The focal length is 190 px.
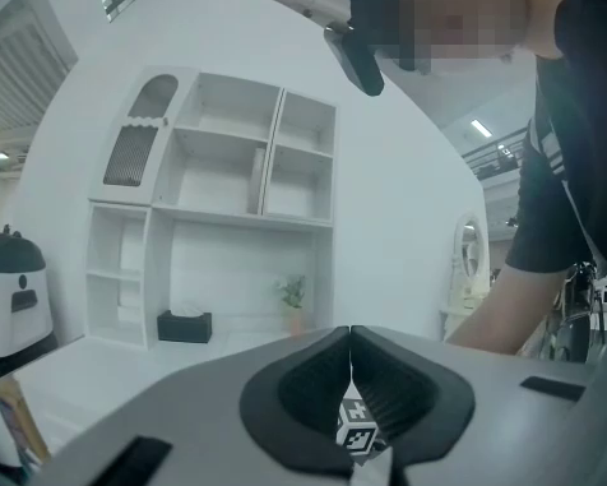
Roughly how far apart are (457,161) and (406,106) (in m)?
0.886

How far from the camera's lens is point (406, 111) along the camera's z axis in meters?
1.401

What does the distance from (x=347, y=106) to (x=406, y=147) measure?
602 mm

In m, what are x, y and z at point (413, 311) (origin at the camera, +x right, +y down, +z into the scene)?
(0.787, 0.523, 1.217)

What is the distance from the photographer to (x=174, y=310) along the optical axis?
0.774m

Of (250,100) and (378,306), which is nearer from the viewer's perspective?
(250,100)

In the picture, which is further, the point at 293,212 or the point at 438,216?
the point at 438,216

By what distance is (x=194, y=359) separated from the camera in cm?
62.3

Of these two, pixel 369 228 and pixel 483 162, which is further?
pixel 483 162

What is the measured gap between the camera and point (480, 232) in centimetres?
153.2

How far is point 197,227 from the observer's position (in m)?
0.907

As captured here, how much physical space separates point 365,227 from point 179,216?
39.29 inches

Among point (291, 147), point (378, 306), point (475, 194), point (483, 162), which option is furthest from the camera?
point (483, 162)

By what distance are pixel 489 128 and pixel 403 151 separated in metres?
3.515

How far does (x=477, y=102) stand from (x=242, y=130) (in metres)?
4.420

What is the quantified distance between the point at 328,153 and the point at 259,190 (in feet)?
1.197

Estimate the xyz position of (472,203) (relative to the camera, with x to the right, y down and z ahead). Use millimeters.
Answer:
(1903, -441, 1632)

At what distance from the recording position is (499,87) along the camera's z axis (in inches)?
67.79

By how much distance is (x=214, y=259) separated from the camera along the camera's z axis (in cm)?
91.7

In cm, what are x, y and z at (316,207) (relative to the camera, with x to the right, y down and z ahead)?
(6.8, -18.9, 100.1)

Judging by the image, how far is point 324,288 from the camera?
876mm

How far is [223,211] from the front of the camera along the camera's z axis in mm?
705

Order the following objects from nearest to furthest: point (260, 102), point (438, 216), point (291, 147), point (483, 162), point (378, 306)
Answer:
point (291, 147), point (260, 102), point (378, 306), point (438, 216), point (483, 162)
